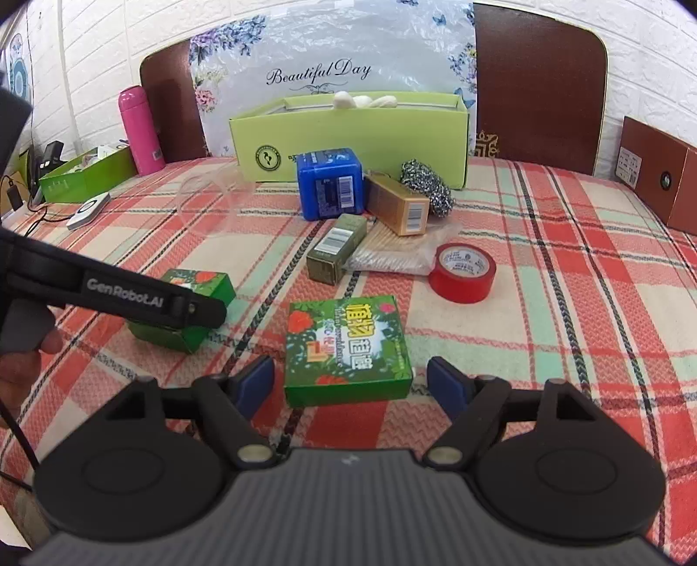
more distant of the point at column 231, row 61 / the point at column 526, row 179: the point at column 231, row 61
camera-to-point at column 230, row 253 distance: 10.9 inches
the point at column 462, row 400 z distance from camera: 3.8 inches
